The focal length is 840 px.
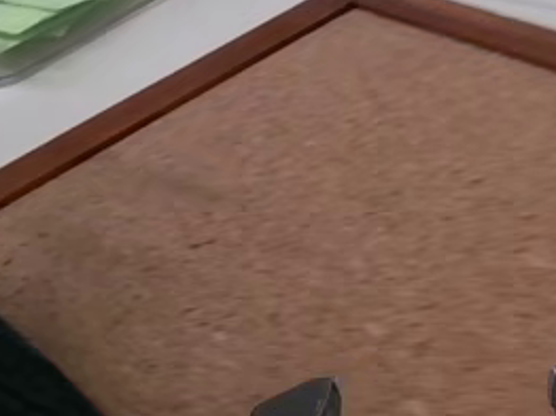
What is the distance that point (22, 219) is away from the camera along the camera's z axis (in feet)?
0.825

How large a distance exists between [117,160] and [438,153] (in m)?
0.099

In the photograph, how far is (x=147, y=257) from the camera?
0.730 ft

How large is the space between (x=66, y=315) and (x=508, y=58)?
15.2 centimetres

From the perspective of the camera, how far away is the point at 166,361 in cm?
18.9

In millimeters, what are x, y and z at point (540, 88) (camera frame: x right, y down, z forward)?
(77, -35, 244)

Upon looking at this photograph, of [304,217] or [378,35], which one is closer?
[304,217]

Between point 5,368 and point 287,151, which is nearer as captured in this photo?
point 5,368

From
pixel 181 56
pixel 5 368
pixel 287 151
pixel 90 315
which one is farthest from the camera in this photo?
pixel 181 56

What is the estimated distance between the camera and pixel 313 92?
27.2cm

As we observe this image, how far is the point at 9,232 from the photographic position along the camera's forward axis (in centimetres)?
24.8

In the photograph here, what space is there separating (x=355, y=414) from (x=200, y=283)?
0.061 meters

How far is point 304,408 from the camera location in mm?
85

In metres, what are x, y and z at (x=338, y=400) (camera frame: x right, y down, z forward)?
(0.007, 0.022, 0.092)

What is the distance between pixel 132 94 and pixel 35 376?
167mm

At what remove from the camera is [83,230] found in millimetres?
240

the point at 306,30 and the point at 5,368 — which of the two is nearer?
the point at 5,368

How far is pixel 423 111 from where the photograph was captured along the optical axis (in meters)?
0.249

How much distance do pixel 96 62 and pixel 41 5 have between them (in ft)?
0.142

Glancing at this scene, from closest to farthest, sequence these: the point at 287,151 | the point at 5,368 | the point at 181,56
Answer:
the point at 5,368, the point at 287,151, the point at 181,56

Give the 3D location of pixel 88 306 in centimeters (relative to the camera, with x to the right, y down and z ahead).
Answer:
(-4.6, 2.5, 21.2)

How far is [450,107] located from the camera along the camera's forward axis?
0.810 ft

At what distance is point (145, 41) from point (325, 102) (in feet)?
0.386
